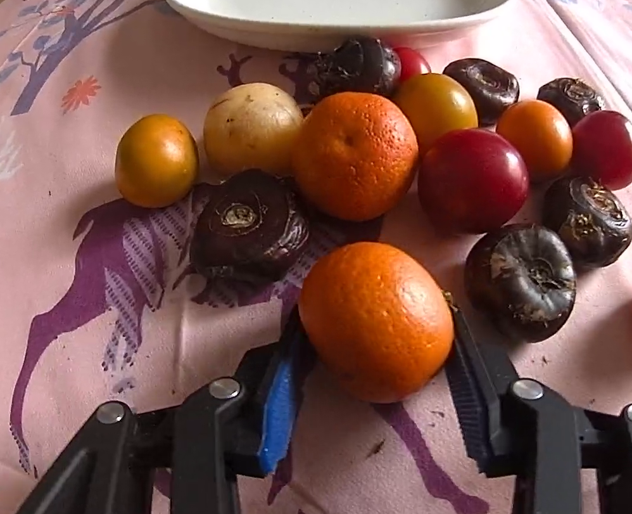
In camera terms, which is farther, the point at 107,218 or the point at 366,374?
the point at 107,218

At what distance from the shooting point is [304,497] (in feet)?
0.337

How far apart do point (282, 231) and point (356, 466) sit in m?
0.078

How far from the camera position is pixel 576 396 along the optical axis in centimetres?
10.7

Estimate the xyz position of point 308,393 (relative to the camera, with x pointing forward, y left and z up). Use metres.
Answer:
(0.120, 0.003, -0.043)

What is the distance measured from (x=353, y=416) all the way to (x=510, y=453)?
5.9cm

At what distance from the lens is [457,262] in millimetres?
138

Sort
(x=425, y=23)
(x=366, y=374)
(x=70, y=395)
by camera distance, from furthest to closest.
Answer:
1. (x=425, y=23)
2. (x=70, y=395)
3. (x=366, y=374)

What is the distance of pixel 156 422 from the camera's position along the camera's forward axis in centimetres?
8.0

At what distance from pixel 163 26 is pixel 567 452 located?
0.311m

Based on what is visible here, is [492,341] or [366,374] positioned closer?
[366,374]

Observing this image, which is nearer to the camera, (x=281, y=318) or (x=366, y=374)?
(x=366, y=374)

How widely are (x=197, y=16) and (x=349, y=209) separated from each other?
0.460ft

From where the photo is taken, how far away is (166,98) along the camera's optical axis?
191mm

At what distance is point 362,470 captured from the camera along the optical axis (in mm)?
106

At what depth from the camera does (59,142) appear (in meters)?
0.183

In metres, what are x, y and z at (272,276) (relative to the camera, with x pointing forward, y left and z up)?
(0.127, 0.014, -0.006)

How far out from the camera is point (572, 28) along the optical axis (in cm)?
22.2

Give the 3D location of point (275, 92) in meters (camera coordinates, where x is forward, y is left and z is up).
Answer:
(0.146, 0.018, 0.065)

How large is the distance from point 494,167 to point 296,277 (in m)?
0.079

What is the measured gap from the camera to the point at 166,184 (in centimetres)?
14.0

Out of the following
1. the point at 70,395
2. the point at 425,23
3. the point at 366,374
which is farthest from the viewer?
the point at 425,23

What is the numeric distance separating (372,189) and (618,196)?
0.129 m
